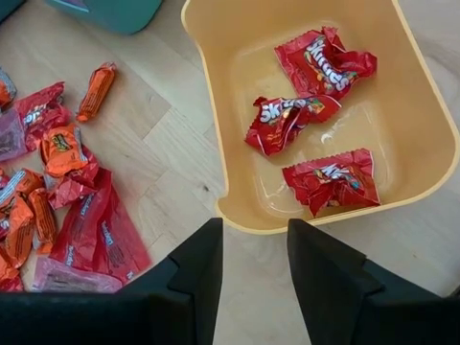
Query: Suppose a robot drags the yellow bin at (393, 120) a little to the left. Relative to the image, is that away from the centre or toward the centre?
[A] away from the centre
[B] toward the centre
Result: B
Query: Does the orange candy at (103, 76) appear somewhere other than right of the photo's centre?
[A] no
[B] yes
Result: B
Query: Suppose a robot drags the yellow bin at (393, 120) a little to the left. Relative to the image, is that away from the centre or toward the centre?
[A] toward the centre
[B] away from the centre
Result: A
